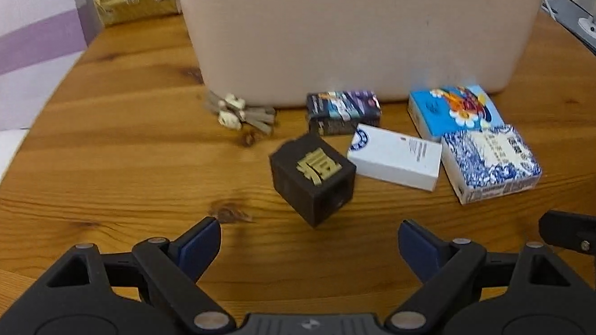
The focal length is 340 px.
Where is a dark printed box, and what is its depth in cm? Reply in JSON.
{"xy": [344, 111], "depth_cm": 22.9}
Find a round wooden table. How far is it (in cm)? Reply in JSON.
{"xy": [108, 164], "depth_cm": 23.0}
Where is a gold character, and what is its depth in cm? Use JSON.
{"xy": [314, 176], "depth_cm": 18.0}
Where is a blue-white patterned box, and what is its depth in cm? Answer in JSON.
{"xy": [489, 161], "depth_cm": 19.4}
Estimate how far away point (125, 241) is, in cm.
18.4
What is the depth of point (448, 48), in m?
0.220
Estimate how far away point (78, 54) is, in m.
0.552
